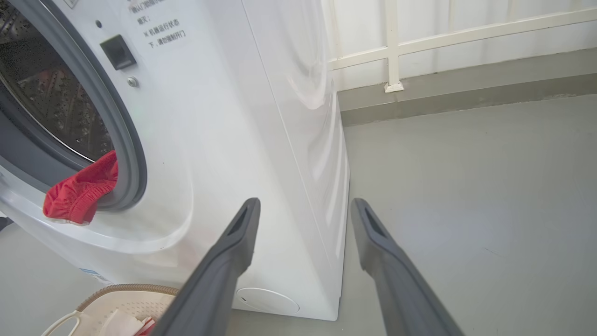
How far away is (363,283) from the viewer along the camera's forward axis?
0.399m

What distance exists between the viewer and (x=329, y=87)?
428 millimetres

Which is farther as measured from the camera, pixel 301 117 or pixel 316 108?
pixel 316 108

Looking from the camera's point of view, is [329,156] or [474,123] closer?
[329,156]

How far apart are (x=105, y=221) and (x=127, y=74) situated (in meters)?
0.267

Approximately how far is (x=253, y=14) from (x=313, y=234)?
214mm

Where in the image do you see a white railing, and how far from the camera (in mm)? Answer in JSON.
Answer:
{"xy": [392, 46], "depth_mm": 726}

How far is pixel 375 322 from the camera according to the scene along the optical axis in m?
0.346

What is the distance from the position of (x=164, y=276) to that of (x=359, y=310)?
32.2cm

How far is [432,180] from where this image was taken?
0.533 m

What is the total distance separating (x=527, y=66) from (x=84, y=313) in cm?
127.9

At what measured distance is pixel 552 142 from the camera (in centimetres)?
51.4

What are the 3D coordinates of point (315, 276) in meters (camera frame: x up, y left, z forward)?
(-0.129, -0.021, 0.265)

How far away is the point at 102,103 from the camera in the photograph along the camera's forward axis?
0.185 metres

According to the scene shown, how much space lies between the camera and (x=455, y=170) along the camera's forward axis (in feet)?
1.754

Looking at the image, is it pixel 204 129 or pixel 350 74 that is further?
pixel 350 74

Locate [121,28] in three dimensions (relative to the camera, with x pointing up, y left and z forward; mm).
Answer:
(90, 116, 145)

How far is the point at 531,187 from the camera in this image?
44.3 centimetres
